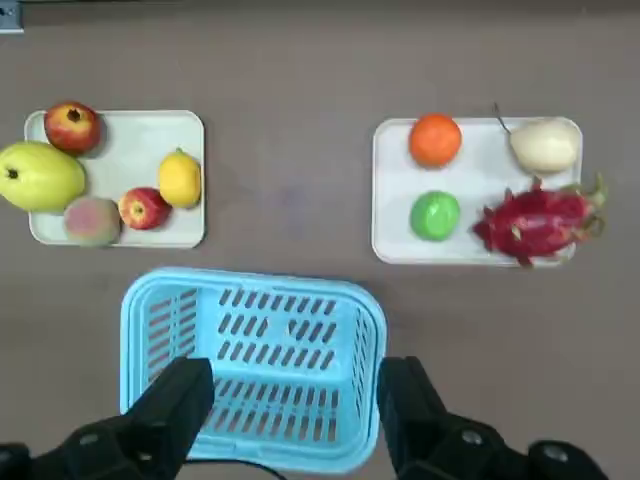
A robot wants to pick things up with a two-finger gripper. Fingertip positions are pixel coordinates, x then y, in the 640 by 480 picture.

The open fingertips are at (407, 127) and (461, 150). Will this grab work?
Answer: Yes

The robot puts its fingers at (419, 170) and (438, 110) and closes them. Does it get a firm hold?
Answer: Yes

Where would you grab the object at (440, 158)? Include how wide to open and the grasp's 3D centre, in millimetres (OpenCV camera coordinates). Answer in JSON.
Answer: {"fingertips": [[413, 117], [453, 166]], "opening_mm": 90, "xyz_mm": [157, -146, 550]}

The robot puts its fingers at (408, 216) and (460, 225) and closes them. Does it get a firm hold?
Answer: Yes

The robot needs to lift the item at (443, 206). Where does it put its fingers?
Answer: [[430, 246], [438, 185]]

